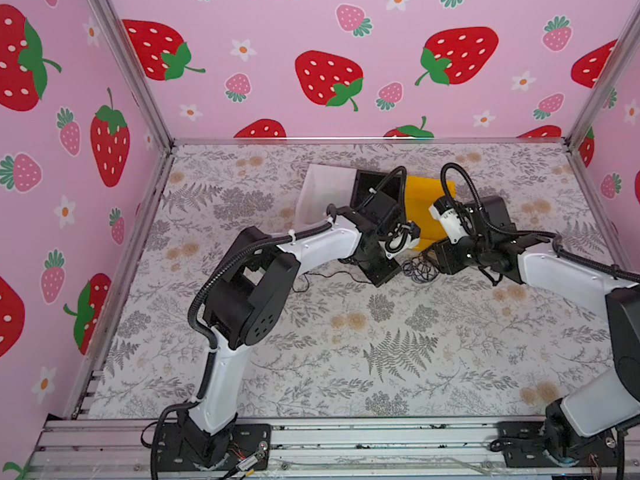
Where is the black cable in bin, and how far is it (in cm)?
(372, 209), 80.2 cm
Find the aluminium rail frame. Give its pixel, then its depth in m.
(69, 462), 0.739 m
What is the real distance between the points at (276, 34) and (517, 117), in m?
0.704
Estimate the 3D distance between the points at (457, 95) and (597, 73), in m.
0.356
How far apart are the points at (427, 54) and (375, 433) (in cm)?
83.9
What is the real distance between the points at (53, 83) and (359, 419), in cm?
83.8
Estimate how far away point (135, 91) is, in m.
1.092
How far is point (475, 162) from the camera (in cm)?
119.6
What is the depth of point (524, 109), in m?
1.194
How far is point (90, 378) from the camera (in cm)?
85.4
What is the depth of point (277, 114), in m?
1.200
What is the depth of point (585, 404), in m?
0.606
